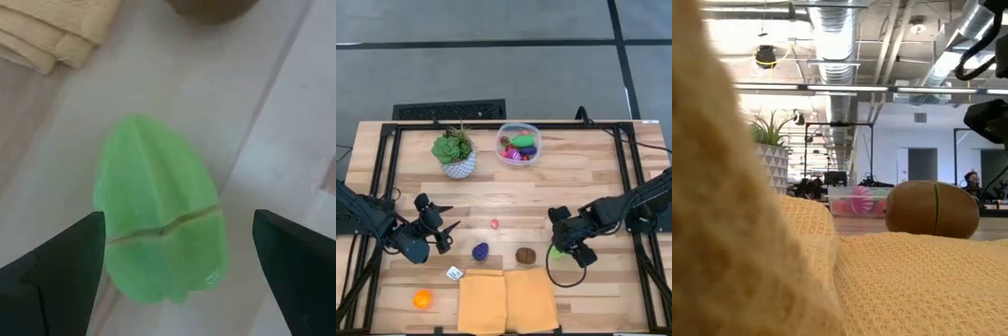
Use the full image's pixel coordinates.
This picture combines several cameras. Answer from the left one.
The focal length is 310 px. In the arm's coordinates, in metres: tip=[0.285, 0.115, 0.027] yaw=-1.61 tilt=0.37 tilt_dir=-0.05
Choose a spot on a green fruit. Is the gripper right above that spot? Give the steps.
Green fruit: at (160, 224)
Going straight down, the gripper lands at: (180, 220)
Offset right in the picture ≈ -0.007 m
Offset up in the picture ≈ -0.001 m
Picture right, in the arm's axes = (cos(yaw), sin(yaw)) = (cos(-1.61), sin(-1.61)) = (-0.039, -0.999)
Picture up, in the arm's axes = (-sin(yaw), cos(yaw)) = (0.999, -0.039)
Move = offset right * picture right + offset up * picture up = -0.007 * (-0.039, -0.999) + (-0.001) * (0.999, -0.039) = (-0.001, 0.007) m
Target = tip + move = (0.285, 0.115) + (-0.001, 0.007) = (0.284, 0.122) m
Length of the move = sqrt((-0.001)^2 + 0.007^2) = 0.007 m
Lined up (within 0.02 m)? 0.007 < 0.02, so yes
